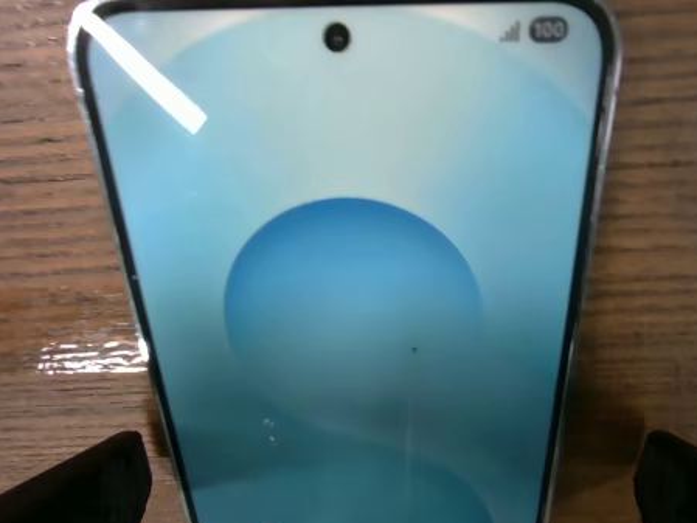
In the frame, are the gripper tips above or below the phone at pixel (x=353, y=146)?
below
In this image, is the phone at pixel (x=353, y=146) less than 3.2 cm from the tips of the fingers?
no
